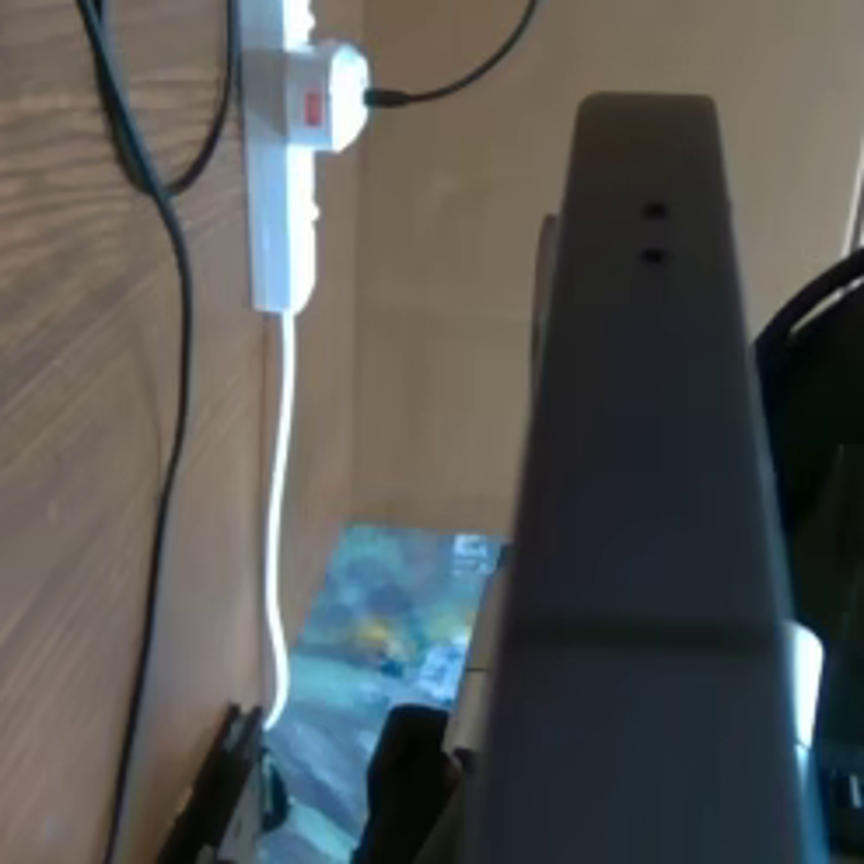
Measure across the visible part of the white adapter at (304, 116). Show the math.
Physical size ≈ 6.1 cm
Endpoints: (246, 119), (365, 114)
Size in the image = √((365 - 246)² + (119 - 114)²) = 119 px
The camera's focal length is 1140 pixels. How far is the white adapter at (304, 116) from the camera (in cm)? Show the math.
Depth = focal length · physical size / size in the image = 1140 · 6.1 / 119 = 58.4 cm
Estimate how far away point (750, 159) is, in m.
0.942
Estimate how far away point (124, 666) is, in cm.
48.3
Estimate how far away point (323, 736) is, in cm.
116.4
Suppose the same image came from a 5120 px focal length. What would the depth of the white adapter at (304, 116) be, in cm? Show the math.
Depth = focal length · physical size / size in the image = 5120 · 6.1 / 119 = 262.5 cm
